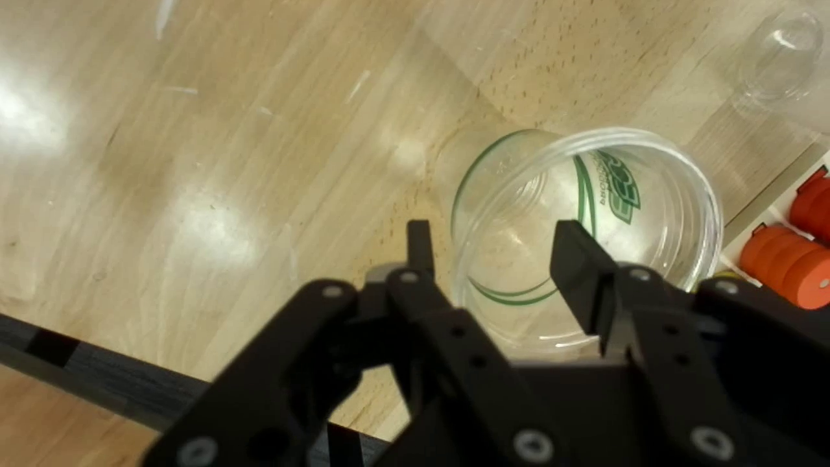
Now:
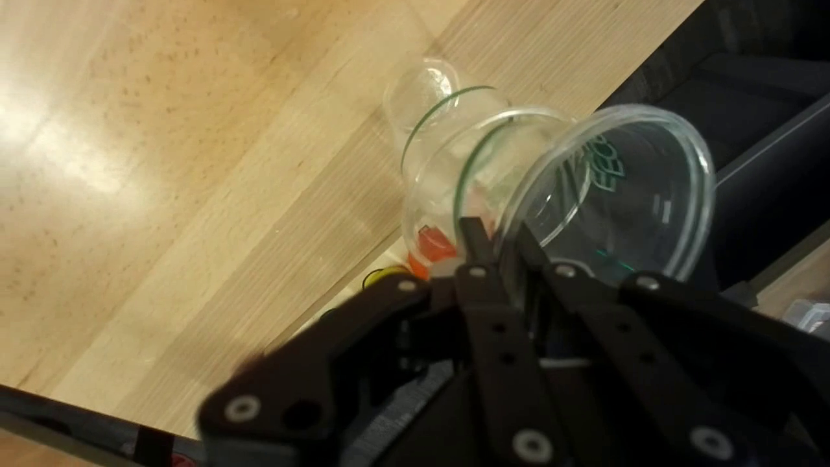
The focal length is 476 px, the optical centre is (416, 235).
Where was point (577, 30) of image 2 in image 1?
out of view
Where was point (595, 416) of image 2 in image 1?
on the gripper
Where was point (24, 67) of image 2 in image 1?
[411, 102]
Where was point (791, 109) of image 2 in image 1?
out of view
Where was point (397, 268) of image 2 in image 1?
[728, 272]
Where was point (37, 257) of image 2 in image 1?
hidden
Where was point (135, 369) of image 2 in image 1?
hidden
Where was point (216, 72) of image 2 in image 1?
[579, 83]
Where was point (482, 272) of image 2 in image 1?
on the gripper
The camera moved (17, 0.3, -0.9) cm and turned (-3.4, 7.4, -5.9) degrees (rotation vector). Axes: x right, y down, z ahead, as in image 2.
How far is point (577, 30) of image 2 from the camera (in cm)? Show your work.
Match in image 1: out of view, so can't triangulate
Estimated depth ≈ 30.6 cm
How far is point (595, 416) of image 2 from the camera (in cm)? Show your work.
Match in image 1: it moves with the camera, so can't triangulate
Estimated depth ≈ 8.2 cm
